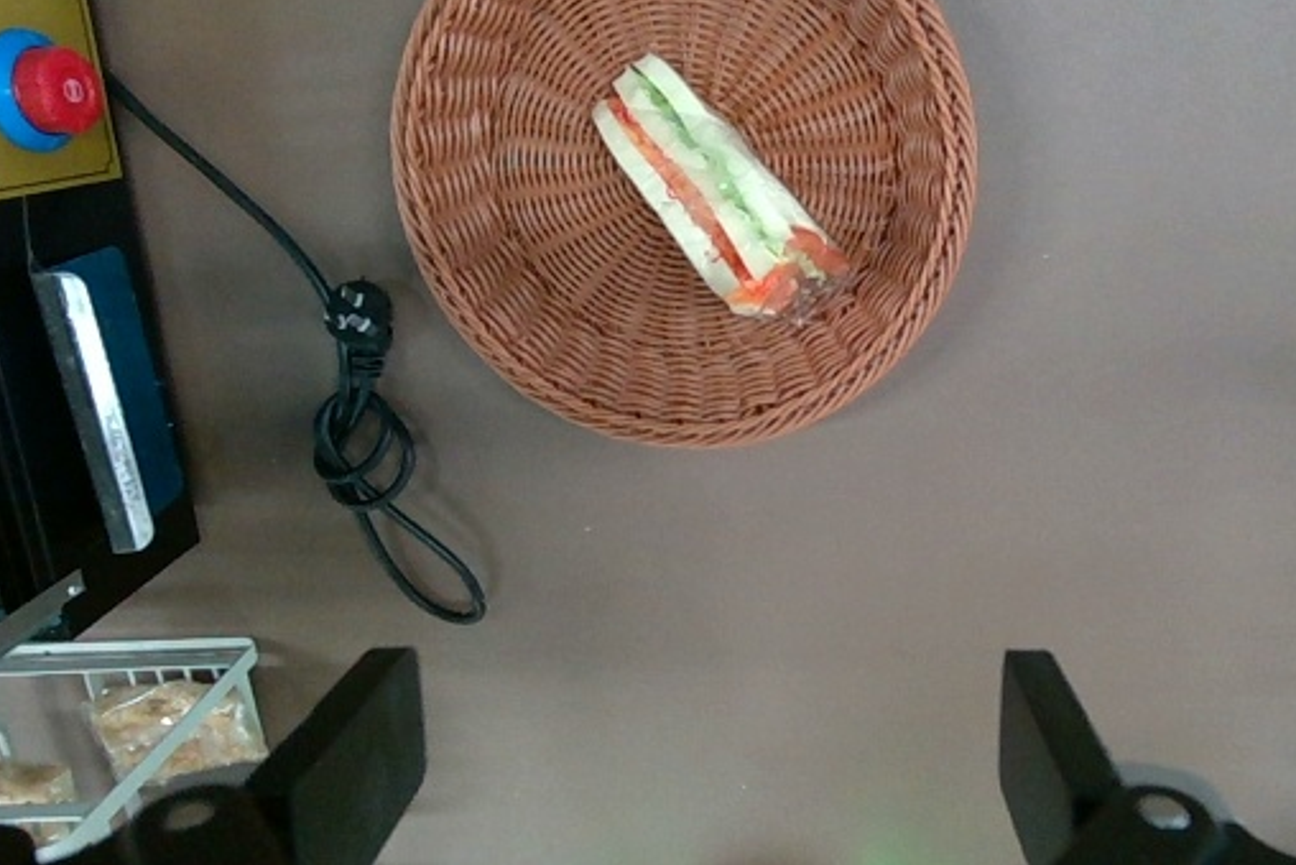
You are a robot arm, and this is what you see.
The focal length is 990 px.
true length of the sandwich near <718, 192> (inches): 6.1
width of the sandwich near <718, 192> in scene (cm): 5.3
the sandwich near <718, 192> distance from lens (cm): 45.3
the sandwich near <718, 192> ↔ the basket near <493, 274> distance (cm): 15.7
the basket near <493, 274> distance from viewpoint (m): 0.537
